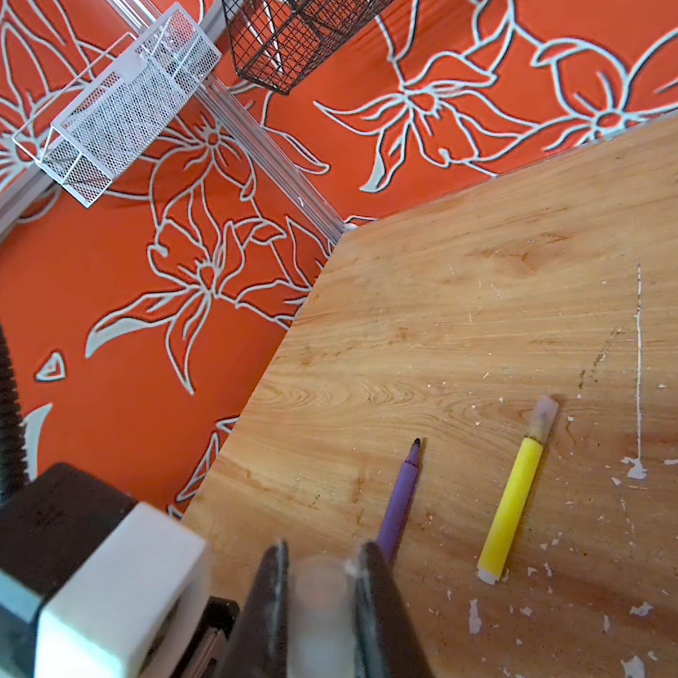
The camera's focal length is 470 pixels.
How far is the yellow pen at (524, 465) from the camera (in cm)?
32.5
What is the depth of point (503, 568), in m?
0.320
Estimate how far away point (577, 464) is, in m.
0.332
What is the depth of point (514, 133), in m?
0.618
